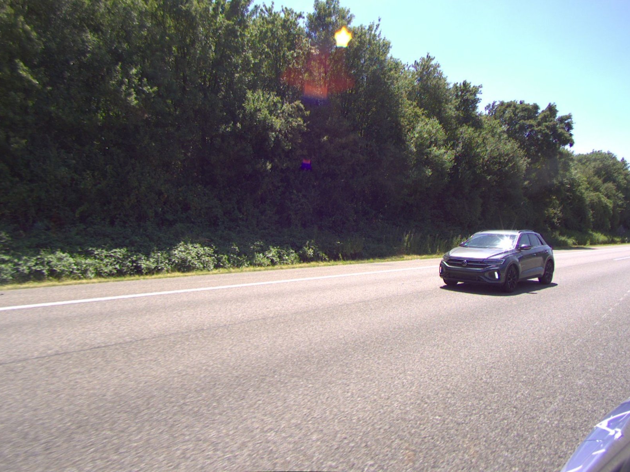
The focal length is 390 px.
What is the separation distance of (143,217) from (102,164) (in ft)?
9.55

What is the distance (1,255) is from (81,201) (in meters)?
4.11

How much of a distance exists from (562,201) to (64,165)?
56.7m

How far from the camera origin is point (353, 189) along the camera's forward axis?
28.8 meters

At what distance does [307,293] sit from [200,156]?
14728 millimetres

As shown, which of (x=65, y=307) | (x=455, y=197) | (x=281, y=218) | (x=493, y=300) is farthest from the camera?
(x=455, y=197)

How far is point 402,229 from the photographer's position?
26671 millimetres

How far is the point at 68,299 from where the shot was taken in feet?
26.0

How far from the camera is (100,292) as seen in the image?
888 cm

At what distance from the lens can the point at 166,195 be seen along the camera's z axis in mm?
17973

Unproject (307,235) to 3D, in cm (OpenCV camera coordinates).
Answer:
(-40, -1, 2091)

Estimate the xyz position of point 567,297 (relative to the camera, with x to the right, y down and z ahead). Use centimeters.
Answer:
(574, 134, 922)

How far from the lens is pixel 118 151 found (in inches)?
633

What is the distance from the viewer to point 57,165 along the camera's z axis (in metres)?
14.3

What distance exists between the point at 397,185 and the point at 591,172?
5828cm

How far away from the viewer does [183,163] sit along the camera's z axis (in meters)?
20.6

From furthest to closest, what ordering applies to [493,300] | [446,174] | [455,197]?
[455,197]
[446,174]
[493,300]

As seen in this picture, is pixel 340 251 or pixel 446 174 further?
pixel 446 174

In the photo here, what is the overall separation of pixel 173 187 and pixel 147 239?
11.9 feet

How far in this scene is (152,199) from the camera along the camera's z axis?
17053 mm

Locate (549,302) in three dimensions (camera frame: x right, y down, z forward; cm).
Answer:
(484, 133, 838)

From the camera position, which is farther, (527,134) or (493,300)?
(527,134)

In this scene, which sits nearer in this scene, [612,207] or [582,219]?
[582,219]
